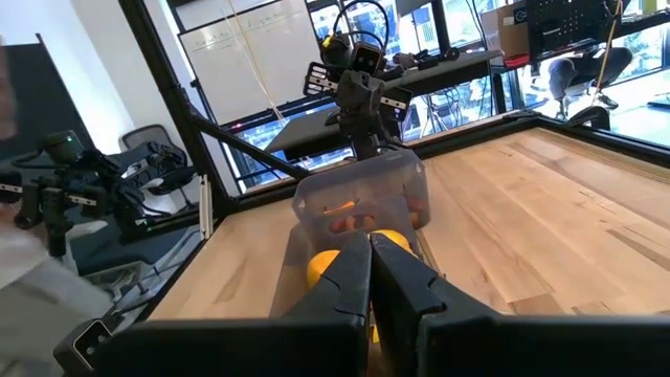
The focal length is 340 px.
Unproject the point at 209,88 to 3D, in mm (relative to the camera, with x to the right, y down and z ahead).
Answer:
(-1227, -940, 3154)

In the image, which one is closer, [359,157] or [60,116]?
[359,157]

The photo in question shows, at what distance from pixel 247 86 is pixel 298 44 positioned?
0.604 m

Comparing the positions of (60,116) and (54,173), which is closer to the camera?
(54,173)

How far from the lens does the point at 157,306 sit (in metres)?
0.496

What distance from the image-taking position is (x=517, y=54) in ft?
7.232

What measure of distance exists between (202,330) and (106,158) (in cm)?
86.1

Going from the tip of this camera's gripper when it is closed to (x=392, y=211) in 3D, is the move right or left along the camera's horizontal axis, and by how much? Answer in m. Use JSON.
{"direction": "right", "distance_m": 0.051}

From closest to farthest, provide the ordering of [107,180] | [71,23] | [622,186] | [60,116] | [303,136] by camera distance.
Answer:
1. [622,186]
2. [107,180]
3. [303,136]
4. [60,116]
5. [71,23]

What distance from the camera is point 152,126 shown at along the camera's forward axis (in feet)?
11.153

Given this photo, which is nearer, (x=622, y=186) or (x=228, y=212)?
(x=622, y=186)

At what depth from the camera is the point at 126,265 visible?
5.504ft

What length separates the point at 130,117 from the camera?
3.453 meters

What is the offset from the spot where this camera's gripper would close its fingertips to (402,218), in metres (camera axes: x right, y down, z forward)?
(0.063, 0.016, 0.301)

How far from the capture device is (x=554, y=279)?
320 millimetres

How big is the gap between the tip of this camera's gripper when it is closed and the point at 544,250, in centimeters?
32.9

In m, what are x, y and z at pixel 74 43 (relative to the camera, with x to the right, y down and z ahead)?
(-2.370, -1.296, 2.989)

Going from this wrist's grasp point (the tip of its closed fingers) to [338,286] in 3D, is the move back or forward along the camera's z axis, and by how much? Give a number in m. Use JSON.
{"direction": "back", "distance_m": 0.039}

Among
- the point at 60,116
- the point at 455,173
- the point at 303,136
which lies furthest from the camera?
the point at 60,116

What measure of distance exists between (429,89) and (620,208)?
2.369 feet

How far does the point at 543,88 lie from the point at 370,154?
284.8cm

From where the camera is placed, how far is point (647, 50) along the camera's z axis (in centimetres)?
277.4

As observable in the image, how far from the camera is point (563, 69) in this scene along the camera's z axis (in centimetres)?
256.6

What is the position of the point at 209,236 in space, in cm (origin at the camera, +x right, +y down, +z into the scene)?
(-27.3, 9.6, 70.4)

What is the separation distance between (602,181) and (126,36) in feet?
12.836

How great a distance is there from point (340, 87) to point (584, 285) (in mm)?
413

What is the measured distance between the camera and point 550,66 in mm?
2576
